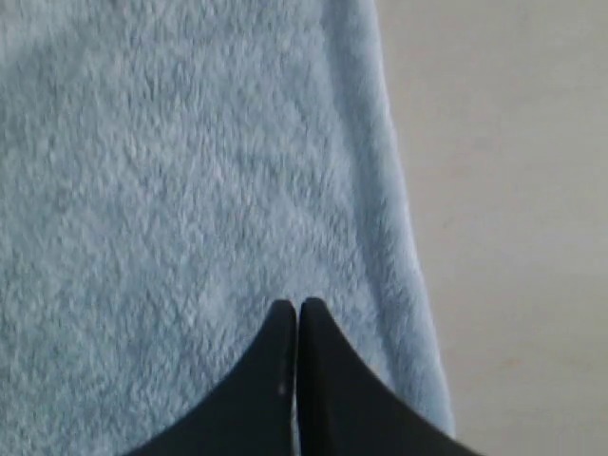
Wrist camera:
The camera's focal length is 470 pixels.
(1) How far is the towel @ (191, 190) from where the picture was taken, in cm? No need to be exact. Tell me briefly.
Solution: The estimated depth of the towel @ (191, 190) from the camera is 17 cm.
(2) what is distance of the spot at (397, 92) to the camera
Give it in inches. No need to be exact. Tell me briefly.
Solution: The spot at (397, 92) is at a depth of 8 in.
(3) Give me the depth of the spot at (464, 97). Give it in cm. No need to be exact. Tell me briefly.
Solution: Relative to the camera, the spot at (464, 97) sits at a depth of 19 cm.
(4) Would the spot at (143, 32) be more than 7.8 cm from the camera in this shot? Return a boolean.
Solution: True
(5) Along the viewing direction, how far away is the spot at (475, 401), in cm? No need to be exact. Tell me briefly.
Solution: The camera is separated from the spot at (475, 401) by 19 cm.
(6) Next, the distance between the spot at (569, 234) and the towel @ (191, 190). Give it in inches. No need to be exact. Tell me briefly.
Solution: As the crow flies, the spot at (569, 234) to the towel @ (191, 190) is 6 in.
